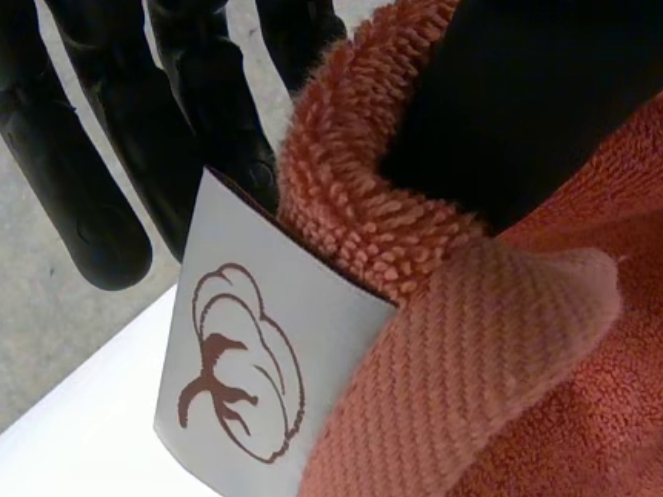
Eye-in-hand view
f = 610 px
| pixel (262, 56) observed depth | 70.8 cm. |
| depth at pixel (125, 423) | 44.1 cm. |
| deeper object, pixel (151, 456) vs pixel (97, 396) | Pixel (97, 396). |
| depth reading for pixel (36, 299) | 62.3 cm. |
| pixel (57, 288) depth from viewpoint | 63.2 cm. |
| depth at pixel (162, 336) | 56.3 cm. |
